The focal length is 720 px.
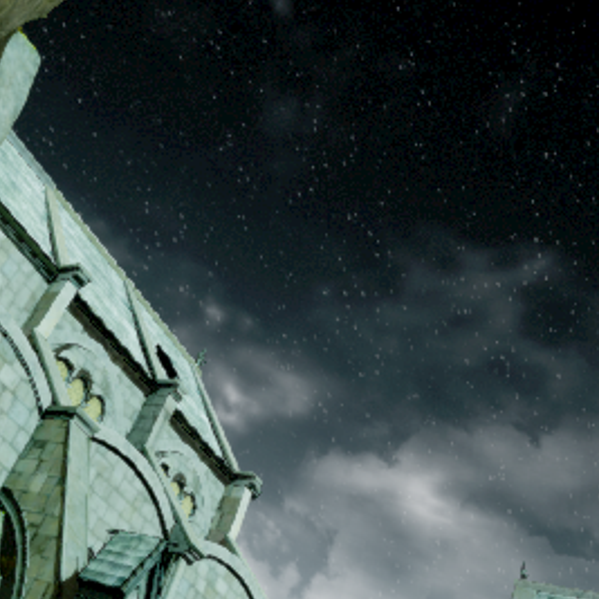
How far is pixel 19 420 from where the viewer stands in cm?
1601

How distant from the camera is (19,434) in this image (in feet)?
52.4

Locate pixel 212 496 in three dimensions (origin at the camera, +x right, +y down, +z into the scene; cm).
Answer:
(-353, 742, 2783)

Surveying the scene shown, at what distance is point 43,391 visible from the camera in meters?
16.6

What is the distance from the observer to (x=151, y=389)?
988 inches

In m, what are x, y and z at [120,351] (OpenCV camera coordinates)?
(-6.17, 1.73, 23.85)

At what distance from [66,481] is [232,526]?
1357cm

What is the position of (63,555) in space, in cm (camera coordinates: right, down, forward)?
(-450, 480, 1336)

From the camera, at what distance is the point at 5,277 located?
19748mm

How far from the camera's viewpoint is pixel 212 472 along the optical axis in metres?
27.9

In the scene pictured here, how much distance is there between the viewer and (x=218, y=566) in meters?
22.4

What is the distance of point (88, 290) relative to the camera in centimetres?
2431

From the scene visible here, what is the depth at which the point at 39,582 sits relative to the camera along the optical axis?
13.2 meters
